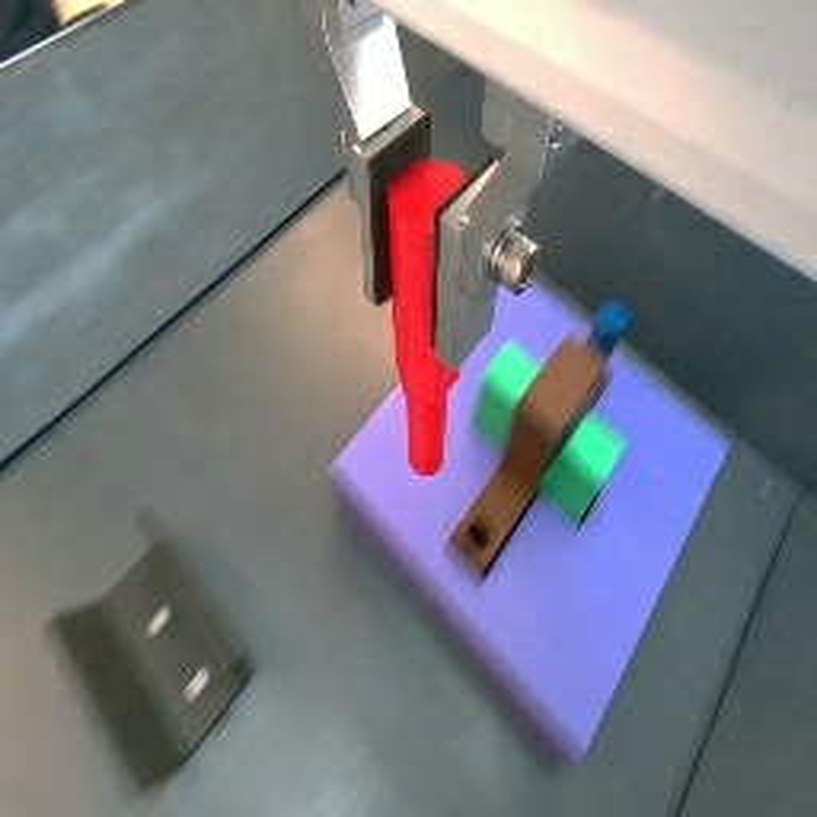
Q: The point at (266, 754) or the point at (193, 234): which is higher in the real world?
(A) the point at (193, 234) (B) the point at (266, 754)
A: A
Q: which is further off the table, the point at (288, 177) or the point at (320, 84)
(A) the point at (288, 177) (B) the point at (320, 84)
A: B
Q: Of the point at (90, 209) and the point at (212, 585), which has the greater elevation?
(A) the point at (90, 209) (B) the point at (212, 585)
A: A
